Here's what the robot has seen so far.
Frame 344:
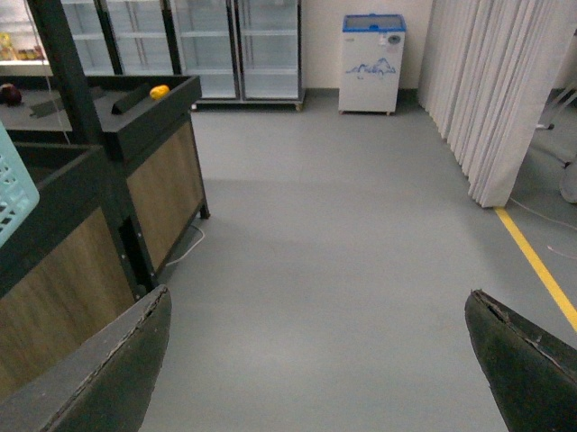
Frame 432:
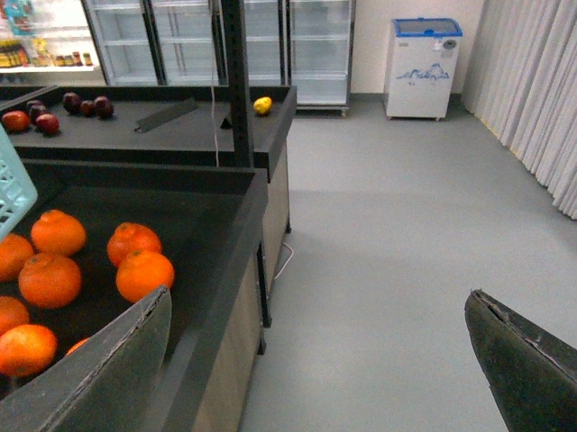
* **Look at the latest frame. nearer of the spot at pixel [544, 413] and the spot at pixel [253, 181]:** The spot at pixel [544, 413]
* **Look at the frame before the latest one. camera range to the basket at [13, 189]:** 0.532 m
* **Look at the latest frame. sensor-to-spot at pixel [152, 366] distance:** 0.088 m
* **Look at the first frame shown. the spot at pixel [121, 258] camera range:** 1.055 m
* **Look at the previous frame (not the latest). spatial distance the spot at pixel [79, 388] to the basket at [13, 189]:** 0.605 m
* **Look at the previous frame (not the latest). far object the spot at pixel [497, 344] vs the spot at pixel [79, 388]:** The spot at pixel [497, 344]
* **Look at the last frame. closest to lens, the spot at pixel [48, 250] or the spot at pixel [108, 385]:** The spot at pixel [108, 385]
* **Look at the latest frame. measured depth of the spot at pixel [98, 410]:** 0.068 m
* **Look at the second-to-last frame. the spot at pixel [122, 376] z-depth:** 0.075 m
